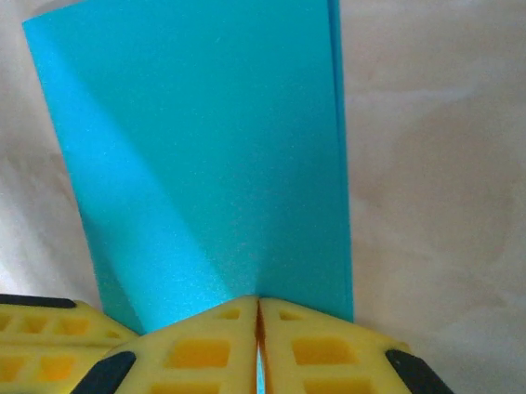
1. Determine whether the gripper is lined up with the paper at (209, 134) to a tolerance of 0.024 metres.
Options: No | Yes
No
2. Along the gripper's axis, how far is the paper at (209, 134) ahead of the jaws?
11 millimetres.
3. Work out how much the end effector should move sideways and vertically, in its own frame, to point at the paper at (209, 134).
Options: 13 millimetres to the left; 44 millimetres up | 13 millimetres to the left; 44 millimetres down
13 millimetres to the left; 44 millimetres up
